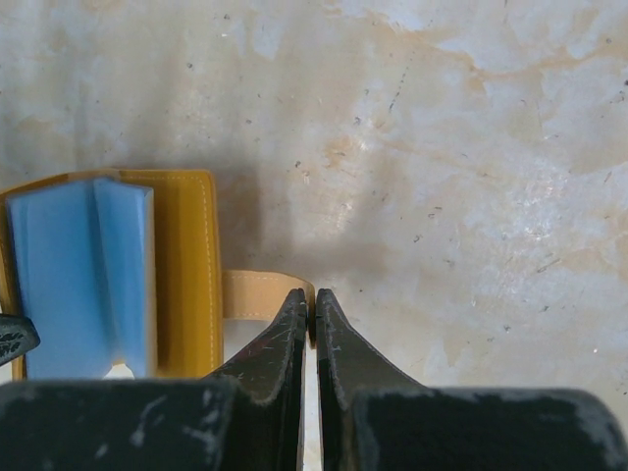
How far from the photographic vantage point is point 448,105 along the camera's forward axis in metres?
0.17

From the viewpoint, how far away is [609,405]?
0.18 metres

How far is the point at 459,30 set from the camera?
0.16 metres

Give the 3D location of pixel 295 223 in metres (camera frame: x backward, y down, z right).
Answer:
(-0.192, -0.005, -0.008)

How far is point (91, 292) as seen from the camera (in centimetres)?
17.0

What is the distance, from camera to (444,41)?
0.16 meters

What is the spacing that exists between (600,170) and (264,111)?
5.37 inches

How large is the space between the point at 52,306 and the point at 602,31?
0.739ft

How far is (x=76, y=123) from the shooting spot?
208 millimetres

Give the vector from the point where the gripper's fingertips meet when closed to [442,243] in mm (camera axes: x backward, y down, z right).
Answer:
(-30, -18, 54)

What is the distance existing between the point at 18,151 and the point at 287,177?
0.14 metres

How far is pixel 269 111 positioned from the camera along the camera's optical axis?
18.4 cm

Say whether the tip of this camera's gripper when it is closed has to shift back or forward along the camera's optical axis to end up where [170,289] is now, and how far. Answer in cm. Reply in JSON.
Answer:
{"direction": "forward", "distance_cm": 2.5}

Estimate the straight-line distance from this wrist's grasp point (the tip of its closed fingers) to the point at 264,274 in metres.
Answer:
0.04

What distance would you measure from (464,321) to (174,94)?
0.16m

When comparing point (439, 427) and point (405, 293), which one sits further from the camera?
point (405, 293)

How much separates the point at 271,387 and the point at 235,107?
145 mm

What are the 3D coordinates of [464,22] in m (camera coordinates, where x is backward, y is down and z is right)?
(-0.158, -0.080, 0.057)

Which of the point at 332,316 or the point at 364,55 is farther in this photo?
the point at 364,55

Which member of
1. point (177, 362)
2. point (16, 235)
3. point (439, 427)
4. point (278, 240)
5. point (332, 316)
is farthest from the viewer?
point (278, 240)

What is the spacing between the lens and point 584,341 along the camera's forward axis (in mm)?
174

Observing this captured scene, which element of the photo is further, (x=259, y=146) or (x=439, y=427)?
(x=259, y=146)

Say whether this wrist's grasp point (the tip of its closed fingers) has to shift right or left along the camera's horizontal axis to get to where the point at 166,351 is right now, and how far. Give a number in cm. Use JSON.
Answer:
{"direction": "left", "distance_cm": 6.1}

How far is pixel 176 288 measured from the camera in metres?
0.17

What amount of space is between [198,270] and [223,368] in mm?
94

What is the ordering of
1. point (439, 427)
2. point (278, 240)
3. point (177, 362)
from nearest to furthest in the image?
1. point (439, 427)
2. point (177, 362)
3. point (278, 240)

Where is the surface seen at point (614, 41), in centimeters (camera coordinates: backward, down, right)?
(-14.8, -6.9, 10.8)
